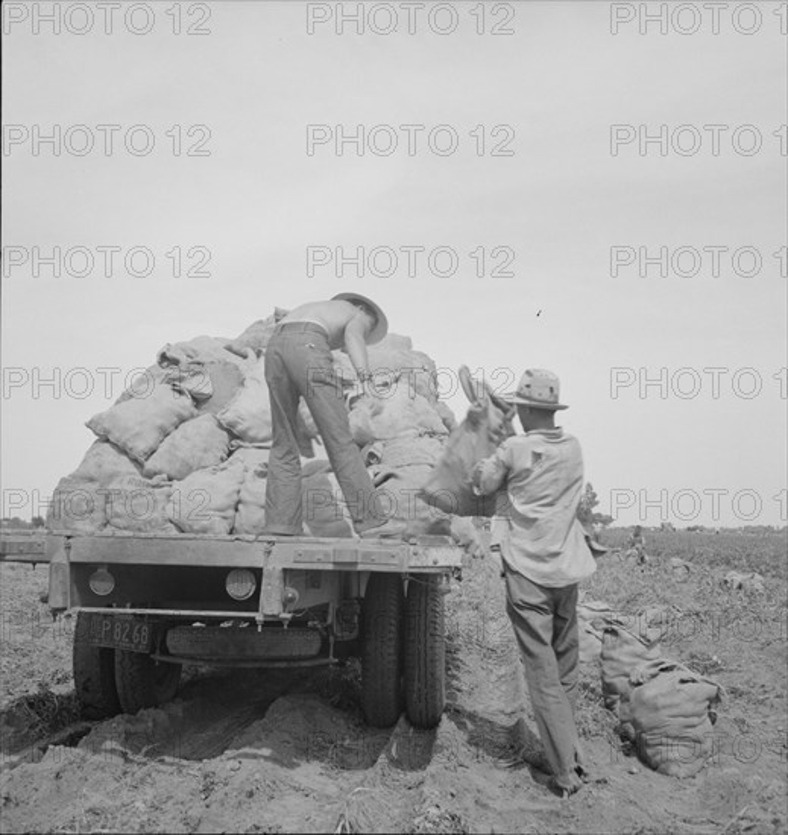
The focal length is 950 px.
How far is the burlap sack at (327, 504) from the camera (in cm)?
540.2
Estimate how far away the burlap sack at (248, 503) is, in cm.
540.6
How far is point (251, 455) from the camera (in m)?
5.773
